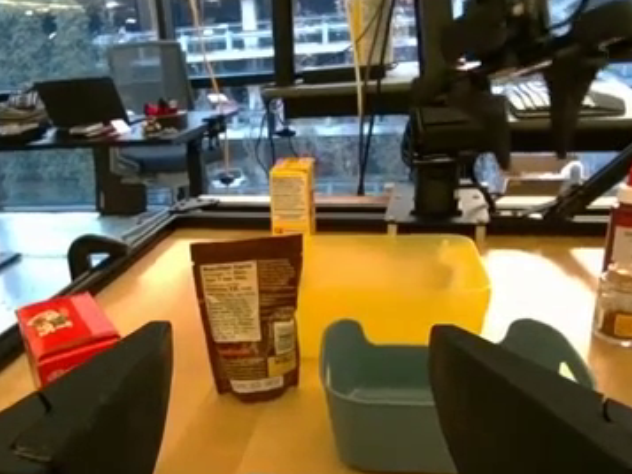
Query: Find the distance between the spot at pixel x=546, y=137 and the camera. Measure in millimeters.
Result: Somewhere near 1117 millimeters.
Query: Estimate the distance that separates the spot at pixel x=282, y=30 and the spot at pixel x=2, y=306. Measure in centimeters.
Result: Roughly 205.6 centimeters in a straight line.
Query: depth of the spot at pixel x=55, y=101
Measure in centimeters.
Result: The spot at pixel x=55, y=101 sits about 213.3 centimeters away.
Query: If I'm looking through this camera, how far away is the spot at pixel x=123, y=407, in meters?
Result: 0.074 meters or so.
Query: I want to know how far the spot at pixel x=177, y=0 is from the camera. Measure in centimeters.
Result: I'd say 324.6 centimeters.
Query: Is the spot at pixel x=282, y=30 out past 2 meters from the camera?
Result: No.
